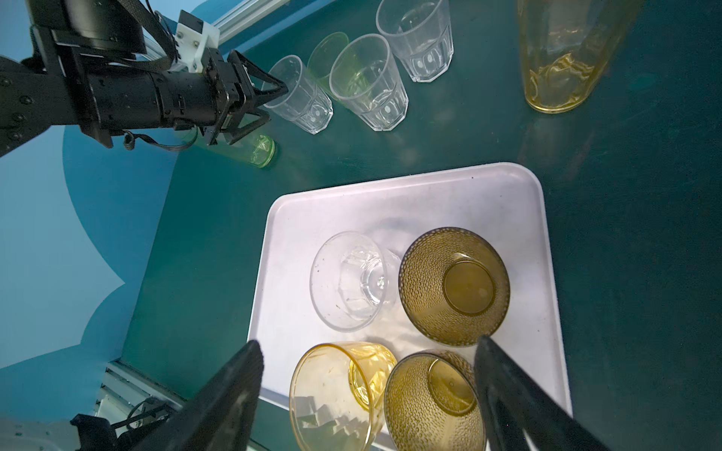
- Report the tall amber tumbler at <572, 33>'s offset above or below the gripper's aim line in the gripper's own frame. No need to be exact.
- Up: 5 in
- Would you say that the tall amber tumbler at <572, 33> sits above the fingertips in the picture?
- Yes
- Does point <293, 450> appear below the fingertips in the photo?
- Yes
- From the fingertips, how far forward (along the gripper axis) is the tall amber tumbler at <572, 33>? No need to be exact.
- 6 in
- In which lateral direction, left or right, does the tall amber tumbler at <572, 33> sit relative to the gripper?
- Right
